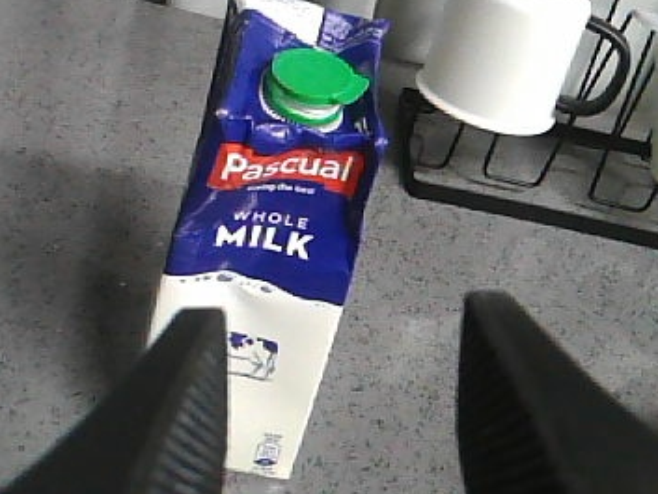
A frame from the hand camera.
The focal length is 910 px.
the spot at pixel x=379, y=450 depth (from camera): 453 mm
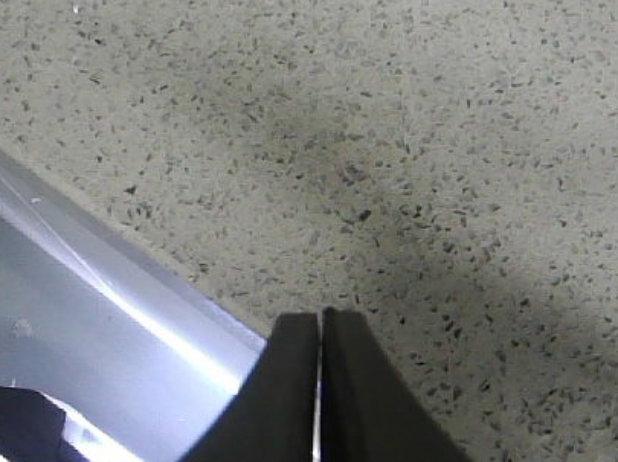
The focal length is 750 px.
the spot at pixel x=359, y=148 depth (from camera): 214 mm
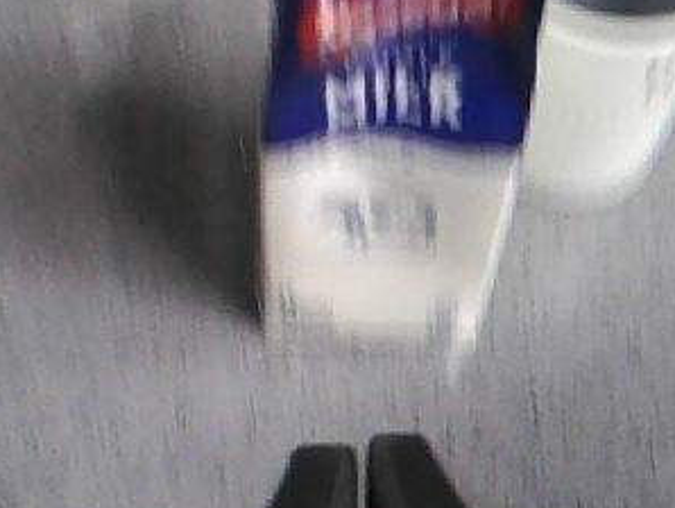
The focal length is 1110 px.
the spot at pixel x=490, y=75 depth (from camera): 271 mm
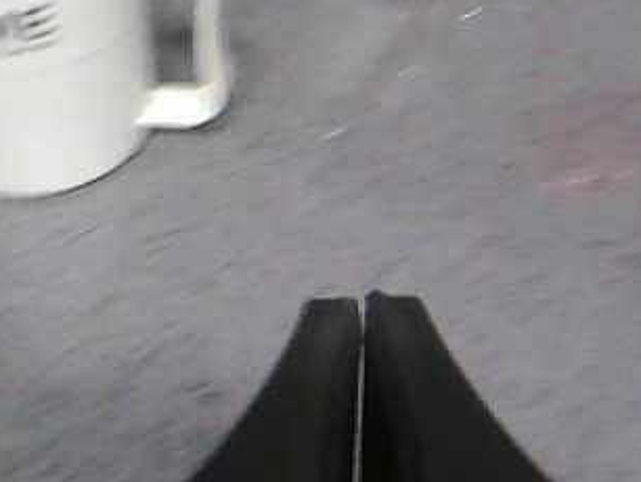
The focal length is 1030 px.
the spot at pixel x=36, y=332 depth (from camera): 324 mm
